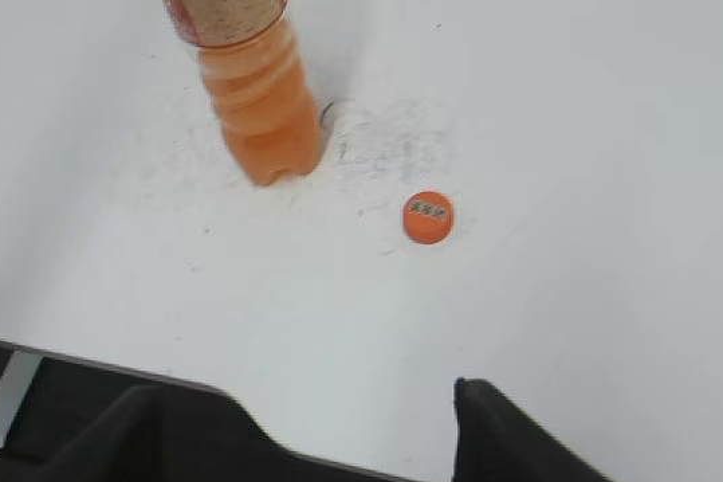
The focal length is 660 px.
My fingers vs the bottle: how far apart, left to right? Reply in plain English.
My estimate is 0.025 meters left.
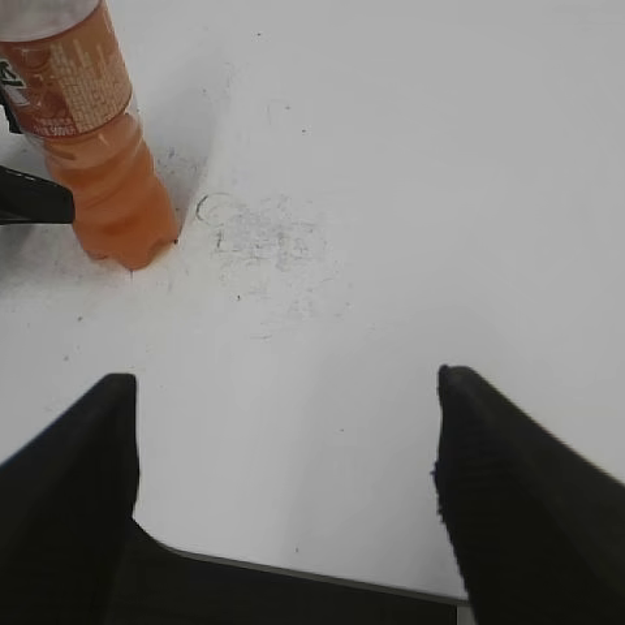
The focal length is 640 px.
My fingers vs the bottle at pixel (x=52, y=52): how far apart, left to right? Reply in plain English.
My estimate is 0.095 meters left.
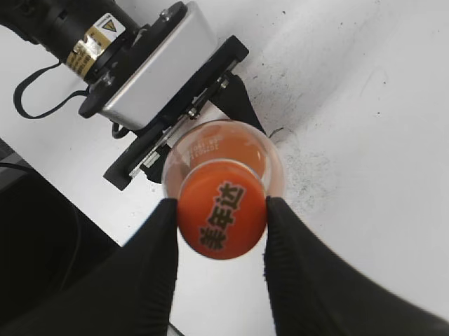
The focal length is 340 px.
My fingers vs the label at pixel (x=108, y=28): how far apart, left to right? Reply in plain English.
My estimate is 0.069 meters left.
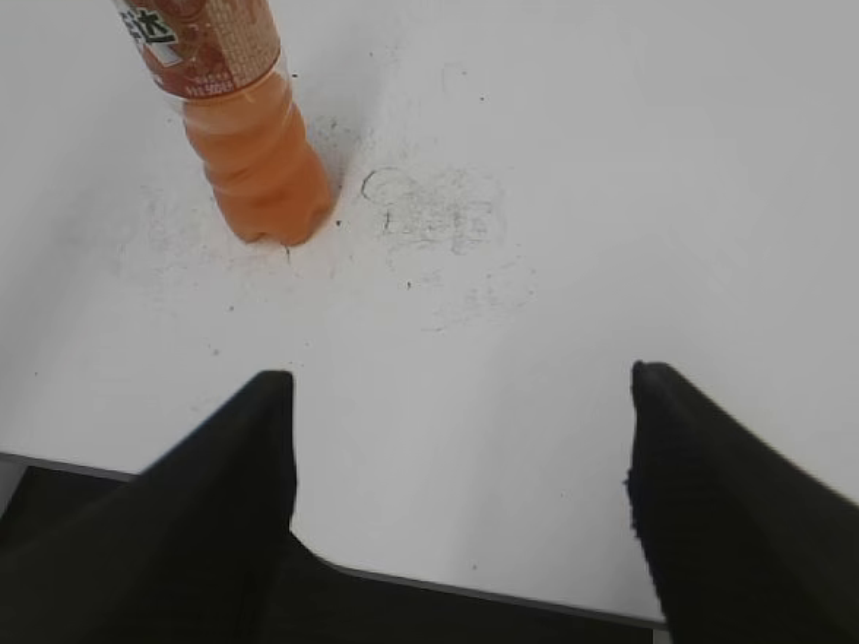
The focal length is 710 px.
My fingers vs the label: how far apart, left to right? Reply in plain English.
My estimate is 0.095 meters left.
